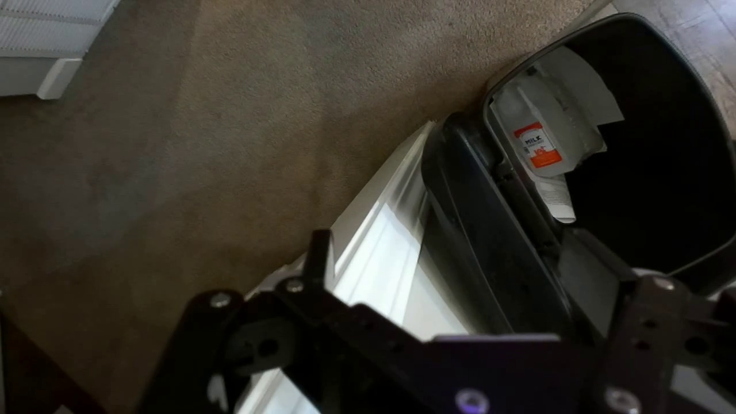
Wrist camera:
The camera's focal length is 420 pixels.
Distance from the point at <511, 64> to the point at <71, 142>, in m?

1.476

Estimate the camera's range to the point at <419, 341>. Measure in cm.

8.7

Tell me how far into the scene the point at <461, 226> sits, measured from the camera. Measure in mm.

400

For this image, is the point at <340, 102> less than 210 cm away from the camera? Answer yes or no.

Yes

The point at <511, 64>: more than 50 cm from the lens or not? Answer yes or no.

Yes

